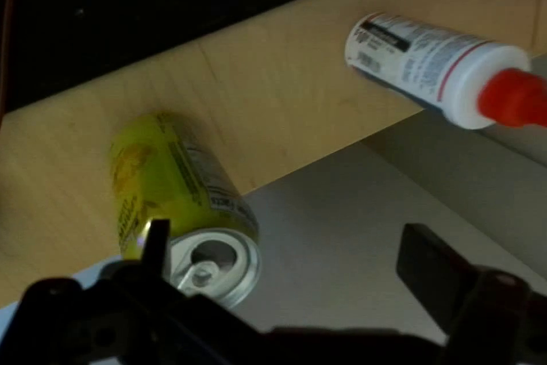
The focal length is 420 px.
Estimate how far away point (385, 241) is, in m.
0.65
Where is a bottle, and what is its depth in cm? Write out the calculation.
Pixel: (459, 72)
Edges: (452, 122), (475, 36)
Size in the image = sqrt((475 - 452)^2 + (122 - 36)^2) = 89 px
Physical size: about 4.2 cm
Depth = focal length * physical size / size in the image = 420 * 4.2 / 89 = 19.8 cm
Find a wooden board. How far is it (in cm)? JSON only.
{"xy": [258, 81], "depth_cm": 27.5}
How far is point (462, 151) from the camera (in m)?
0.81
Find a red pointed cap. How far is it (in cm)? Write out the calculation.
Pixel: (518, 103)
Edges: (527, 124), (531, 73)
Size in the image = sqrt((531 - 527)^2 + (124 - 73)^2) = 51 px
Physical size: about 2.2 cm
Depth = focal length * physical size / size in the image = 420 * 2.2 / 51 = 18.1 cm
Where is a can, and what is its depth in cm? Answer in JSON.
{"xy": [171, 183], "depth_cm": 20.0}
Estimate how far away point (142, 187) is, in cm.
20.7
